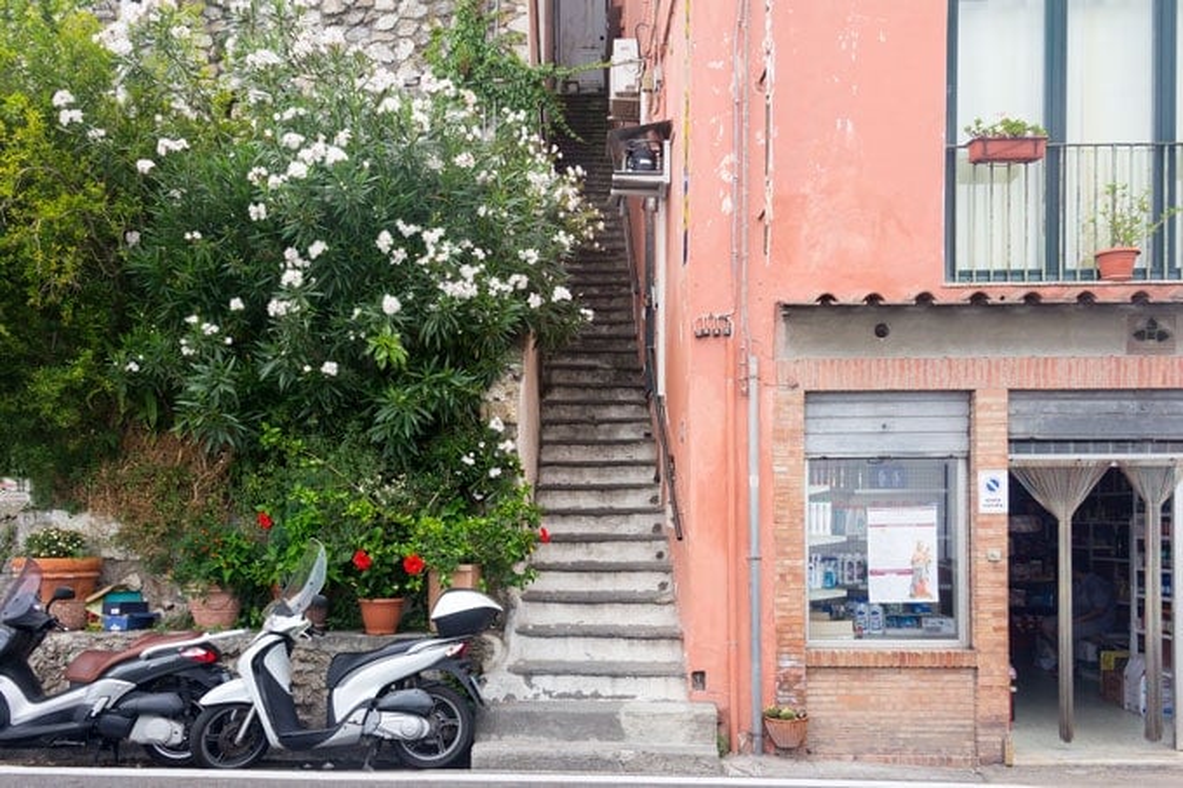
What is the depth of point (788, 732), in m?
7.602
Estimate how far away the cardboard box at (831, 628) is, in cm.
810.9
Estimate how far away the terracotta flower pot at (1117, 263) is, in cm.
788.3
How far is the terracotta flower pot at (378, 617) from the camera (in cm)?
825.8
